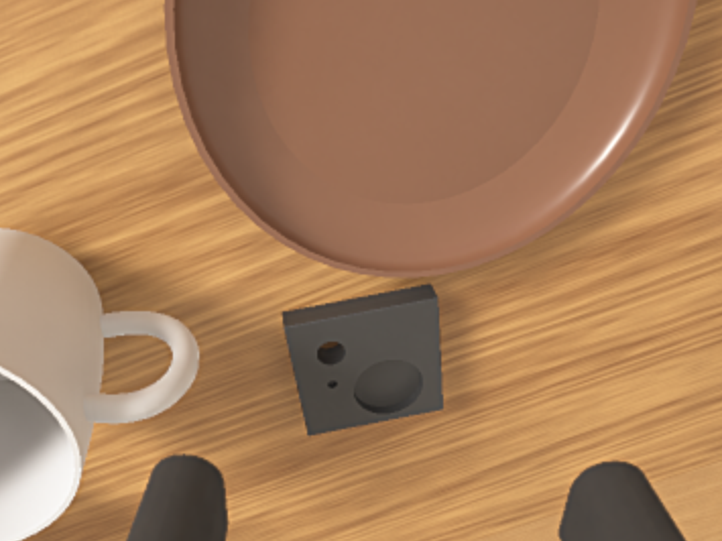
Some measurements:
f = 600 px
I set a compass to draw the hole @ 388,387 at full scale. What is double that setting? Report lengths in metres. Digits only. 0.035
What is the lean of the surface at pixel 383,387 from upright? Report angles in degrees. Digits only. 90
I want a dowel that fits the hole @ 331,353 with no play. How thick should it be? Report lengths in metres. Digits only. 0.014
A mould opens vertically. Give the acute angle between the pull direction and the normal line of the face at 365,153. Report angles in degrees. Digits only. 0
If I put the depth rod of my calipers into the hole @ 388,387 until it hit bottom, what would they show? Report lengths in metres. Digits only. 0.006
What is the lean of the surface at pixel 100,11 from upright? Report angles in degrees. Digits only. 90
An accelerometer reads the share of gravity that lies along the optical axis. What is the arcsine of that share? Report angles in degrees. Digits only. 59
